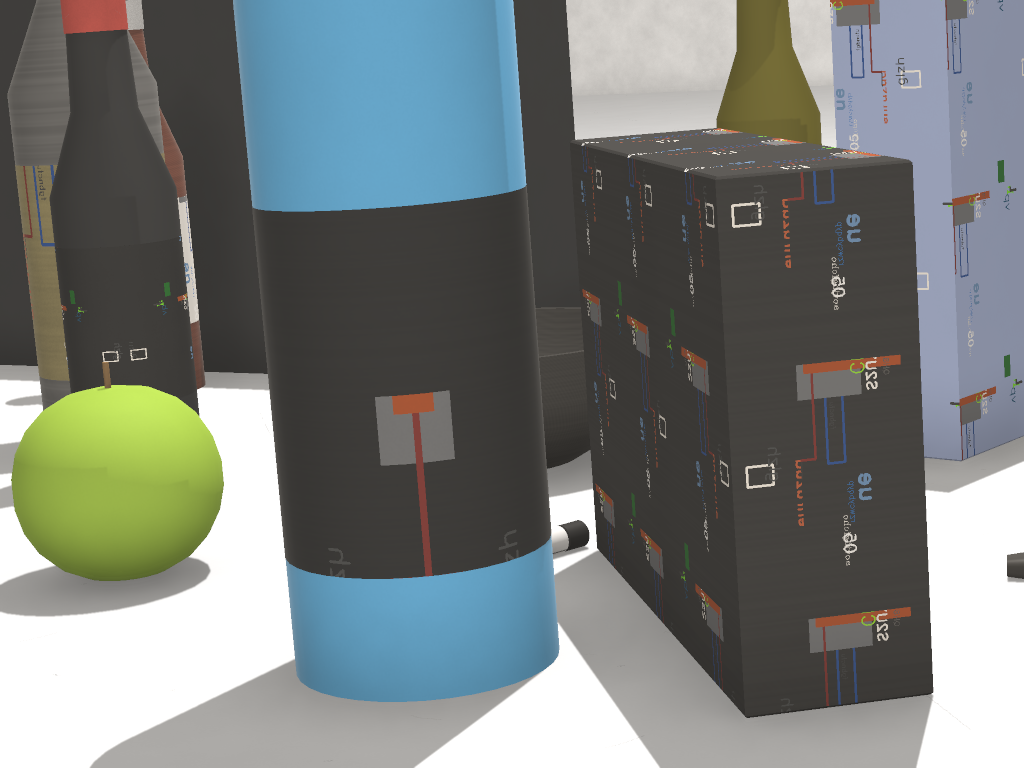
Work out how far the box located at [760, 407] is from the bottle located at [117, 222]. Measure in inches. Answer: About 18.1 inches
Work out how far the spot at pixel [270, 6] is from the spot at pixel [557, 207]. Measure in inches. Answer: About 30.3 inches
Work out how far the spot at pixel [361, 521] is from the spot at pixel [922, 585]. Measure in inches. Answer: About 6.7 inches
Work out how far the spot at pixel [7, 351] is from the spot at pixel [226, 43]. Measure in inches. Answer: About 11.2 inches
